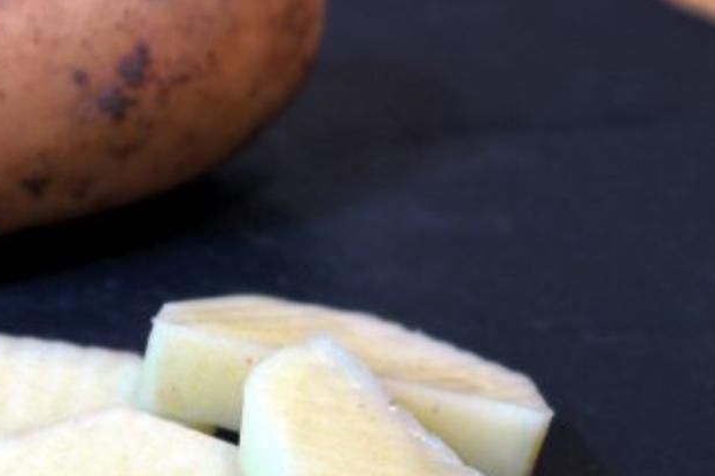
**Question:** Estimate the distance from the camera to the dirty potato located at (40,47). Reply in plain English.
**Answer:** Estimated at 54.9 cm.

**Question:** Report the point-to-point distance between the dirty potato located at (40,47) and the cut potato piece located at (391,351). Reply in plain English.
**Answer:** Somewhere around 7.9 cm.

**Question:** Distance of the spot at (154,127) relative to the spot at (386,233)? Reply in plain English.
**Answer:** I'd say 5.4 cm.

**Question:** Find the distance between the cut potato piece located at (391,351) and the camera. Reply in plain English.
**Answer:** About 52.0 cm from the camera.

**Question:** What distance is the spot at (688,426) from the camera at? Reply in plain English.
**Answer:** Around 53.2 cm.

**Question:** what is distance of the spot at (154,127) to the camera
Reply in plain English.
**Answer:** Somewhere near 56.2 cm.

